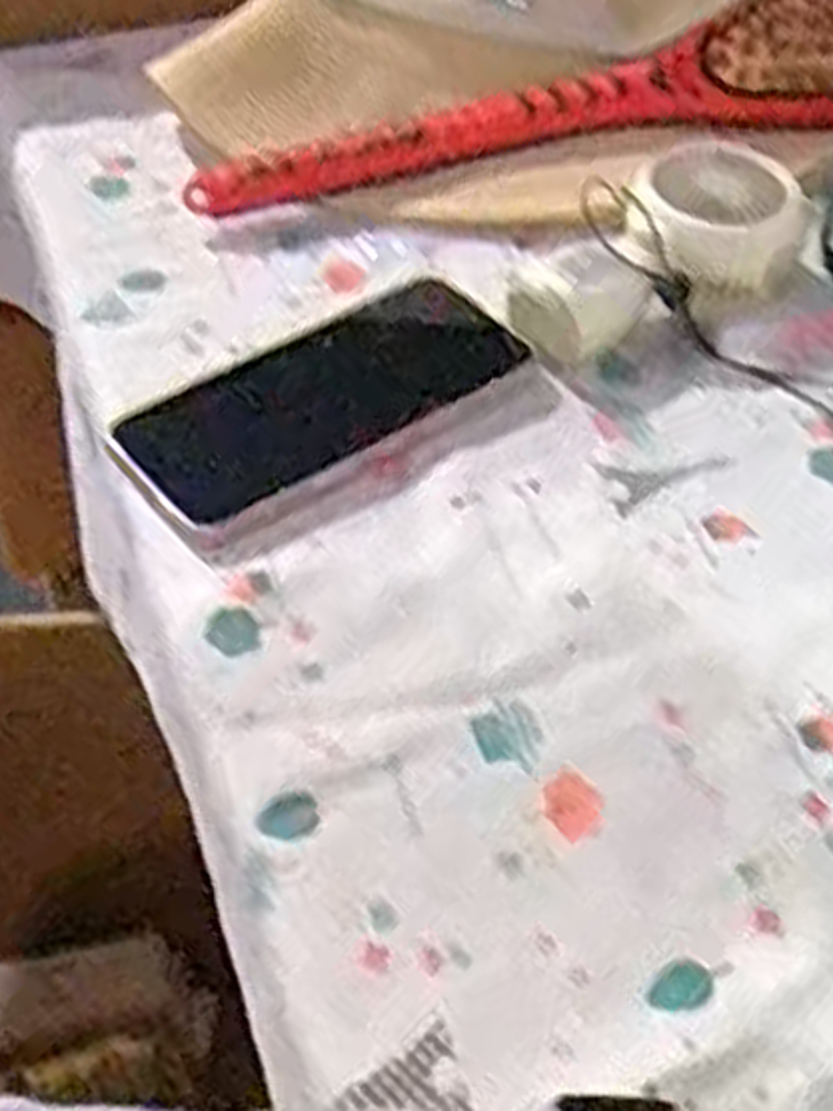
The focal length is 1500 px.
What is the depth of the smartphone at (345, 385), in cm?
55.6
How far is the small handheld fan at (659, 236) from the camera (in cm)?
58.8
